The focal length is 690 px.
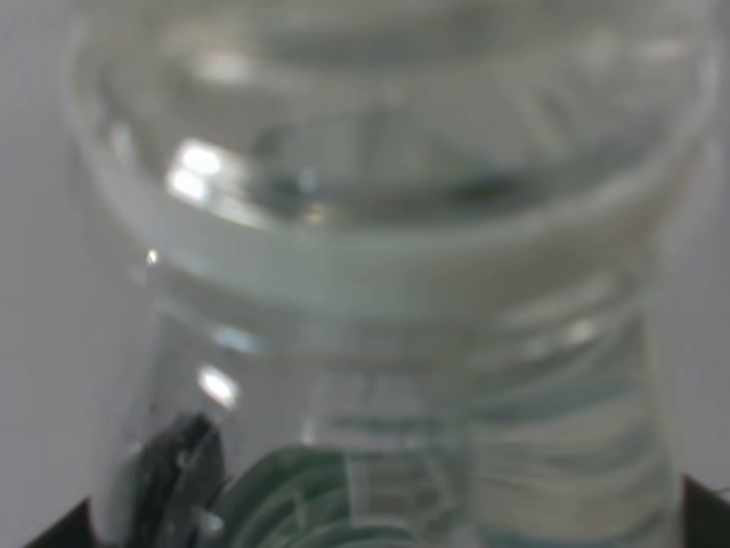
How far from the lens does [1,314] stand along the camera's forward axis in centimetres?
28.6

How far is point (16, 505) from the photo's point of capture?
0.889ft

